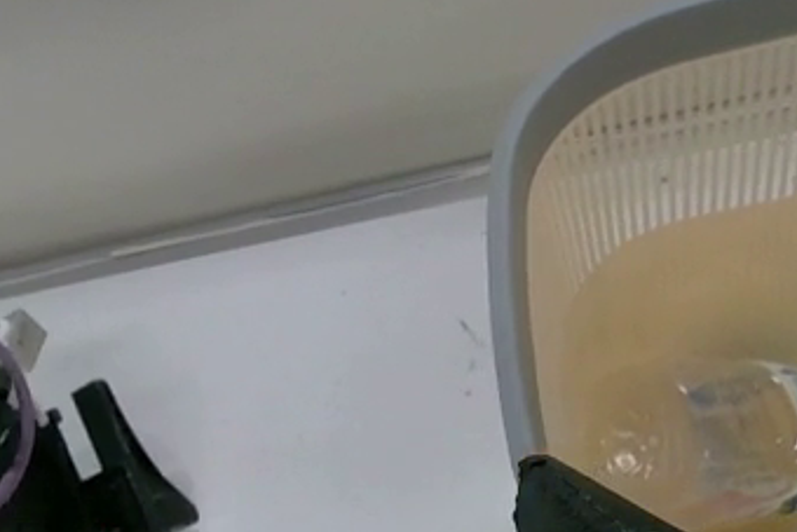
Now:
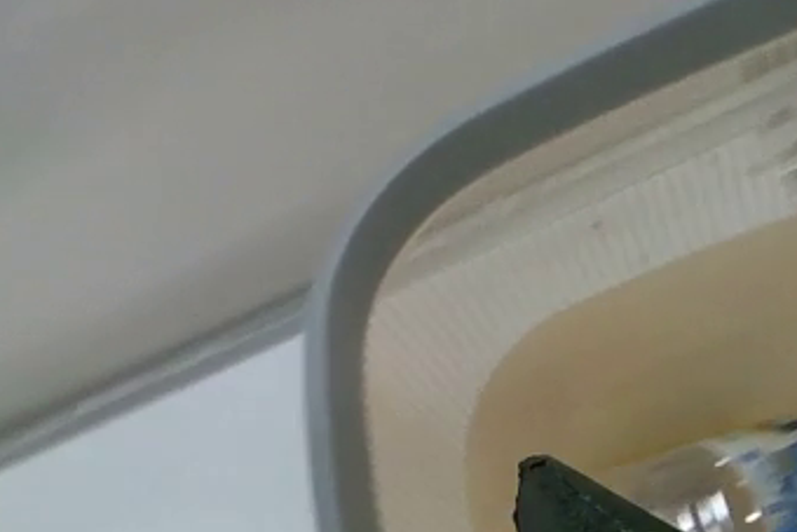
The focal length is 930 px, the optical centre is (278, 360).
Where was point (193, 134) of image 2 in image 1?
[313, 2]
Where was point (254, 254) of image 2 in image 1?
[331, 137]
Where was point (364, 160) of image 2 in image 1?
[463, 68]
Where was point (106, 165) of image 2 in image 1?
[221, 12]
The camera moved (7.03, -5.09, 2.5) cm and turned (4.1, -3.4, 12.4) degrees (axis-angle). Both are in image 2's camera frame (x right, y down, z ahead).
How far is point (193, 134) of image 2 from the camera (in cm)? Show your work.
Match in image 1: (313, 2)
Lens distortion: small
With the camera's turn undone = (313, 2) rotated by (-4.1, 3.4, -12.4) degrees = (298, 70)
Parallax in x = 298 - 193 = 105 px
Pixels from centre = 298 - 278 = 20 px
Depth = (focal length × move right - pixels from centre × move ahead) / parallax = (930 × 7.03 - 20 × 2.5) / 105 = (6537.9 - 50) / 105 = 6487.9 / 105 = 61.8 cm
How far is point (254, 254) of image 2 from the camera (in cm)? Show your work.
Match in image 1: (331, 137)
Lens distortion: small
With the camera's turn undone = (331, 137) rotated by (-4.1, 3.4, -12.4) degrees = (343, 193)
Parallax in x = 343 - 254 = 89 px
Pixels from centre = 343 - 278 = 65 px
Depth = (focal length × move right - pixels from centre × move ahead) / parallax = (930 × 7.03 - 65 × 2.5) / 89 = (6537.9 - 162.5) / 89 = 6375.4 / 89 = 71.6 cm
